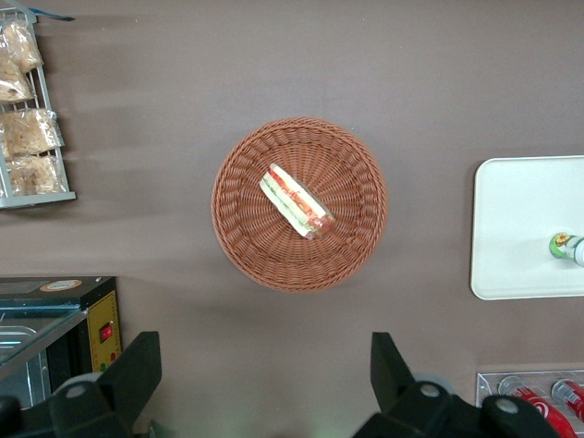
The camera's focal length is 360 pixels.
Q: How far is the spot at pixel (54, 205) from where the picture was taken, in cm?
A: Looks like 62.1 cm.
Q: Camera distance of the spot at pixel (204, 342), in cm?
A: It's 66.0 cm away.
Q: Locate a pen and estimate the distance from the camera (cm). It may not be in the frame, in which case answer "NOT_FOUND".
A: NOT_FOUND
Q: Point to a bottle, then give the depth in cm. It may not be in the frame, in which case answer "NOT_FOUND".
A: (572, 248), 59.1 cm
